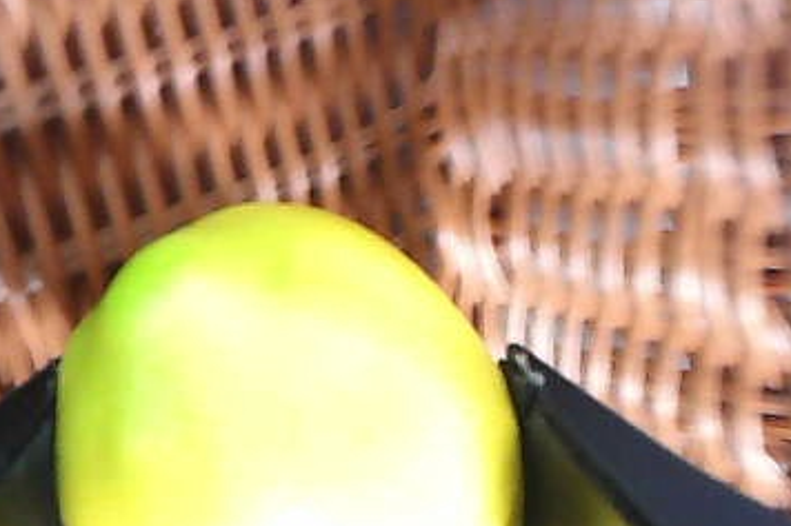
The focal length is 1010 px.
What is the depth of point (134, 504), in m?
0.104
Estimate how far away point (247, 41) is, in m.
0.144
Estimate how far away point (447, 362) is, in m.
0.113
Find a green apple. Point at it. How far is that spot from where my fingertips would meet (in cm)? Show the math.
Where the fingertips would meet: at (293, 382), depth ≈ 13.3 cm
Green apple: at (289, 438), depth ≈ 10.5 cm
Ahead = object depth − fingertip depth = 10.5 − 13.3 = -2.8 cm
Right of the fingertips ≈ 0.0 cm
Down from the fingertips ≈ 0.0 cm
Total distance = √(ahead² + right² + down²) = √((-2.8)² + 0.0² + 0.0²) = 2.8 cm
